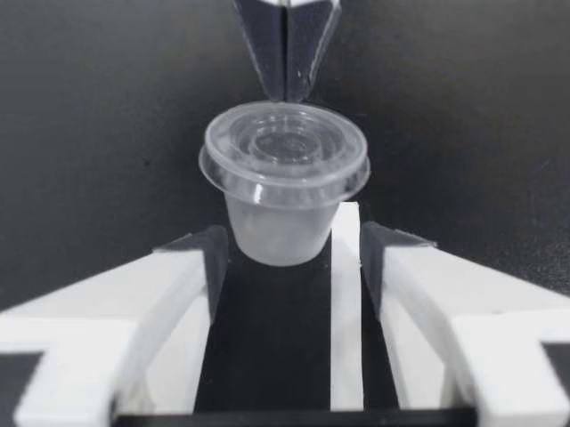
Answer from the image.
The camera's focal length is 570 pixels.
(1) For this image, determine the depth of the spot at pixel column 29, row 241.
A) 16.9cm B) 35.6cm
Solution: A) 16.9cm
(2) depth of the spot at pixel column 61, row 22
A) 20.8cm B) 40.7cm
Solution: A) 20.8cm
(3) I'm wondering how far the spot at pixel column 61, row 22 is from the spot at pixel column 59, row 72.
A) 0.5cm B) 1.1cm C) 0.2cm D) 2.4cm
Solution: D) 2.4cm
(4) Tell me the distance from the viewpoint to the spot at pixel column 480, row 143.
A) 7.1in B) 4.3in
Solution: A) 7.1in
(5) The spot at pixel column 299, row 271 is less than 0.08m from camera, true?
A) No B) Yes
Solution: A) No
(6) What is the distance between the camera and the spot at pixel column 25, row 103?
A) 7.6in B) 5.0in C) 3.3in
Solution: A) 7.6in
